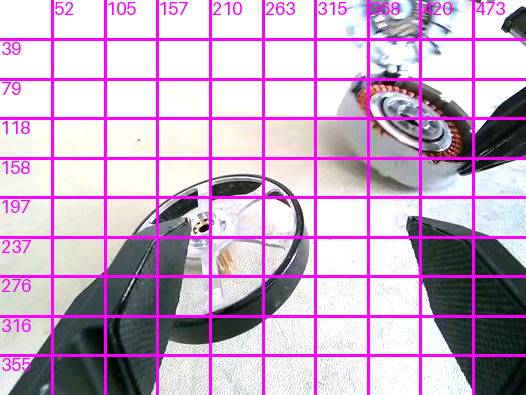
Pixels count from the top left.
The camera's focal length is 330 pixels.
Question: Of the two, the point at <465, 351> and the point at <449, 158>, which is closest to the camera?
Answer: the point at <465, 351>

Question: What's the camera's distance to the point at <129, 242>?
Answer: about 7.7 cm

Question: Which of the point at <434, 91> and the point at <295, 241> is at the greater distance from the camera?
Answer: the point at <434, 91>

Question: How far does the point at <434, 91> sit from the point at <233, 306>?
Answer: about 19.6 cm

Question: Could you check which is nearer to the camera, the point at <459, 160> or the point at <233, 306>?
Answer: the point at <233, 306>

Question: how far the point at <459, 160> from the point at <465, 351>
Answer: about 14.4 cm

